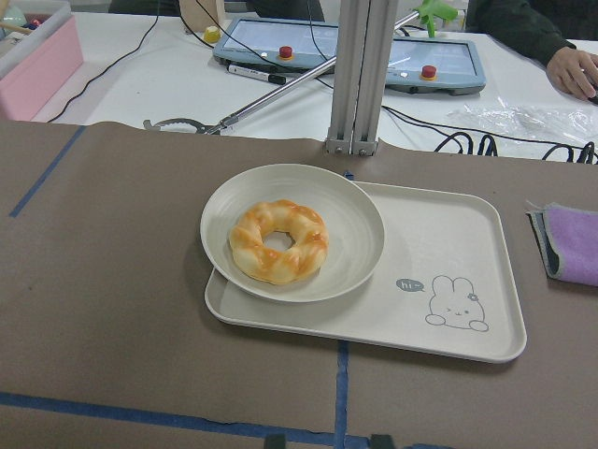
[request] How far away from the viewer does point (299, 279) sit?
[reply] around 43.2 centimeters
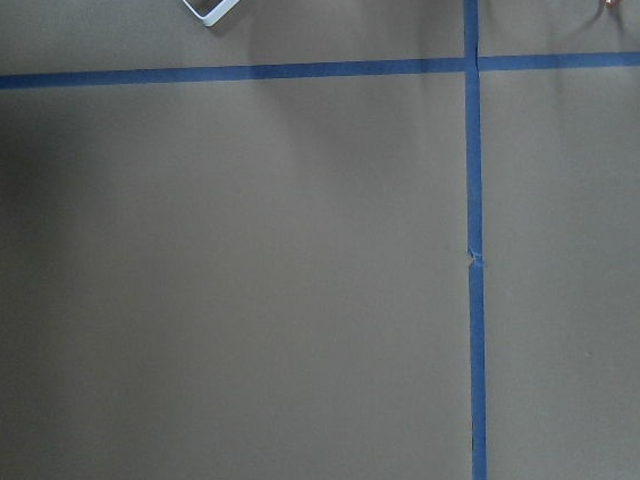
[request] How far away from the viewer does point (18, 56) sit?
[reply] around 38.1 centimeters
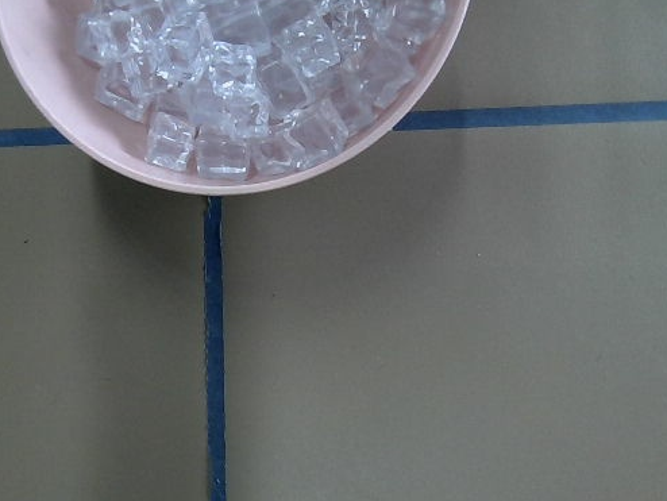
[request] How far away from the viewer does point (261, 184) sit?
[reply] around 25.9 centimeters
